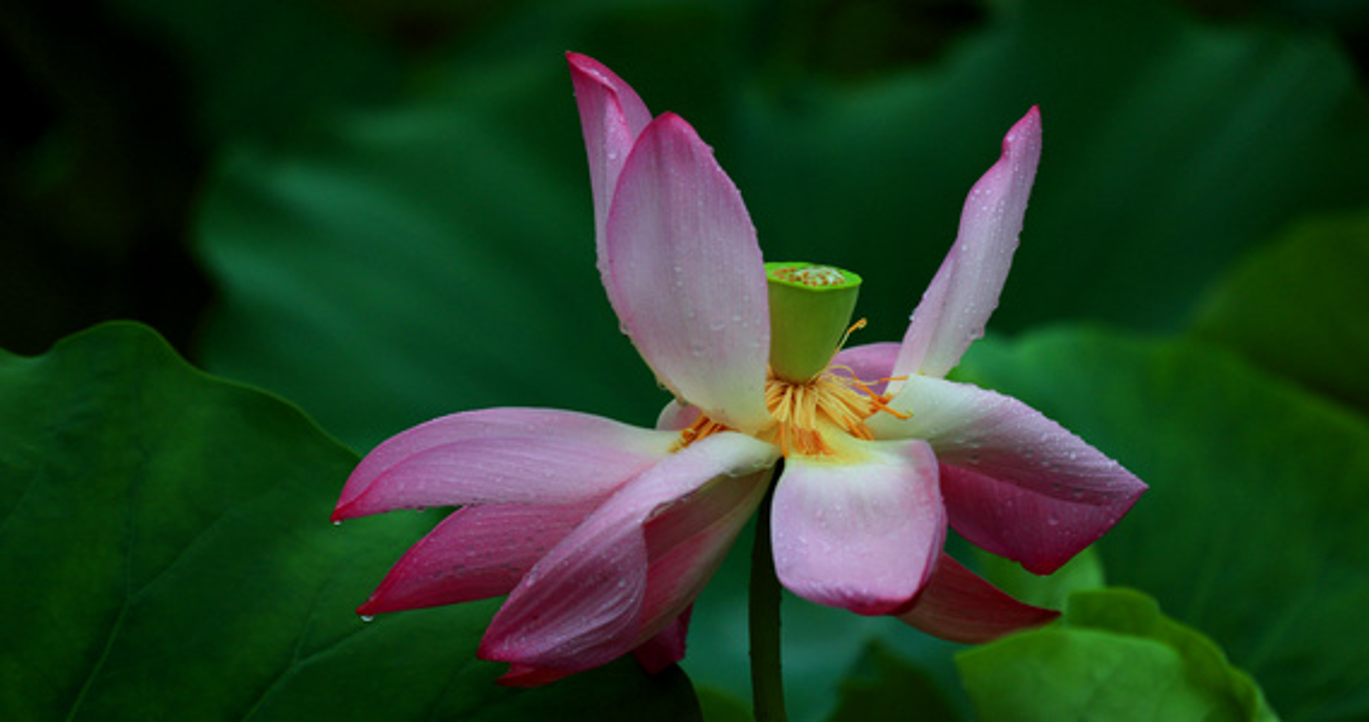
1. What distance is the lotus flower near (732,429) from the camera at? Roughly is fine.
57 centimeters
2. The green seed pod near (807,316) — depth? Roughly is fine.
57 centimeters
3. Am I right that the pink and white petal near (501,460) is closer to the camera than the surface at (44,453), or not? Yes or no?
yes
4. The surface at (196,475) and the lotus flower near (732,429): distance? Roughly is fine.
17 centimeters
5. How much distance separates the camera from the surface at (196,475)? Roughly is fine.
63 centimeters
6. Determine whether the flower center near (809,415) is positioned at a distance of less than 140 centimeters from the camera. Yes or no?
yes
